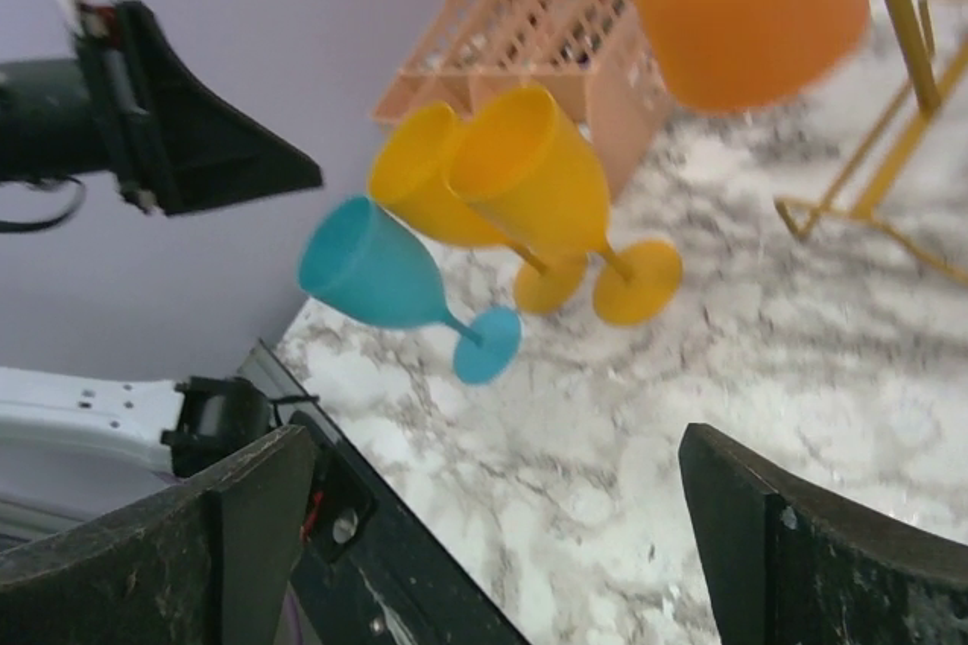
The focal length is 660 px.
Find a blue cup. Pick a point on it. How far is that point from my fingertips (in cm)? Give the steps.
Where the fingertips would meet: at (498, 438), depth: about 14.9 cm
Blue cup: at (368, 270), depth: about 44.0 cm
Ahead = object depth - fingertip depth = 44.0 - 14.9 = 29.1 cm
Right of the fingertips: about -9.7 cm
Down from the fingertips: about -7.5 cm
Distance = sqrt(ahead^2 + right^2 + down^2) = sqrt(29.1^2 + (-9.7)^2 + (-7.5)^2) = 31.6 cm
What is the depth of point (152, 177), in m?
0.325
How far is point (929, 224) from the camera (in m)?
0.377
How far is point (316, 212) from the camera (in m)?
0.840
